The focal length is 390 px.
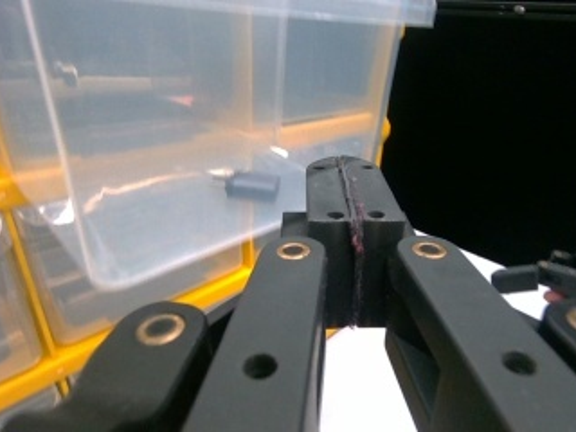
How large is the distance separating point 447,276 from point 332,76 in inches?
8.86

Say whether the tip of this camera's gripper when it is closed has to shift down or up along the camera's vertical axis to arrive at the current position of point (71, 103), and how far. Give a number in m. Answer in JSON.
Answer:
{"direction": "up", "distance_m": 0.044}

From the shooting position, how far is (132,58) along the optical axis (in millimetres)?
183

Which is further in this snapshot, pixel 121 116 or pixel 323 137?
pixel 323 137

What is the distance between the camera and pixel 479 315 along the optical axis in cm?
6.0

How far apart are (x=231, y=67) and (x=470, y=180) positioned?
0.937 metres

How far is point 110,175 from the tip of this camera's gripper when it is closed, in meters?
0.131

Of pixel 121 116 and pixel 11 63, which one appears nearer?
pixel 11 63

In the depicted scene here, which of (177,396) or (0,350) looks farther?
(0,350)

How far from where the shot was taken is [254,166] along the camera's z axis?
0.248 meters

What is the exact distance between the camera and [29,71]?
0.161m

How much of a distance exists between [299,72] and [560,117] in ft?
2.727

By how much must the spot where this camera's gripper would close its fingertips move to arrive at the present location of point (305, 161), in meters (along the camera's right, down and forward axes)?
(-0.001, -0.034, 0.165)

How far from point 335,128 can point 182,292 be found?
0.503 ft

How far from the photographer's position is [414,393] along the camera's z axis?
0.074m

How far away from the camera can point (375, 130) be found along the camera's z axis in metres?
0.311

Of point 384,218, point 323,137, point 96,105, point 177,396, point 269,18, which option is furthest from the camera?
point 323,137

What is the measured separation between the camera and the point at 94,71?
176mm

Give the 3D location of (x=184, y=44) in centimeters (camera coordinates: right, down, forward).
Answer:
(-5.0, -8.5, 19.6)

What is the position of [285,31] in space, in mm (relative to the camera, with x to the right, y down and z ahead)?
(-1, -108, 230)

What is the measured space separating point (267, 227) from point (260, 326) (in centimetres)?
21.5

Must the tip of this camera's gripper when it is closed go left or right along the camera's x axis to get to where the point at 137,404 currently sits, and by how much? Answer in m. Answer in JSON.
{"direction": "left", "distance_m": 0.032}

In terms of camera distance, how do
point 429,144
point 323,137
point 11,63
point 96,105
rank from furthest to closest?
point 429,144, point 323,137, point 96,105, point 11,63

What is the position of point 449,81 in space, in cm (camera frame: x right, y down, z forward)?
(42.3, -35.2, 99.2)

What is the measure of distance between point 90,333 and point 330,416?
7.56 inches

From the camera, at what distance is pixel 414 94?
107.3cm

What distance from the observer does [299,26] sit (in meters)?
0.235
